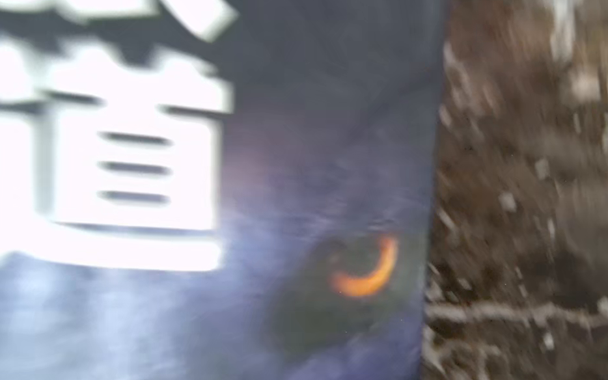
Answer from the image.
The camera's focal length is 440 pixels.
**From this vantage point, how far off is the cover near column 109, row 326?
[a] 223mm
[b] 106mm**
[b] 106mm

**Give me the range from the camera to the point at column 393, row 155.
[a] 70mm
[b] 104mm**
[b] 104mm

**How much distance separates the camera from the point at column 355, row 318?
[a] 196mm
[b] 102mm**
[b] 102mm

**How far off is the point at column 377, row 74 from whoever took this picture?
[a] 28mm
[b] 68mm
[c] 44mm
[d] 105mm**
[d] 105mm

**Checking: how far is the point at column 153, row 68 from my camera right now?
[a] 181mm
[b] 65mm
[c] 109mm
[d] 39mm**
[c] 109mm

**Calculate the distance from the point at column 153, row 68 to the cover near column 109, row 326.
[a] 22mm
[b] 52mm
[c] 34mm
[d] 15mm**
[b] 52mm

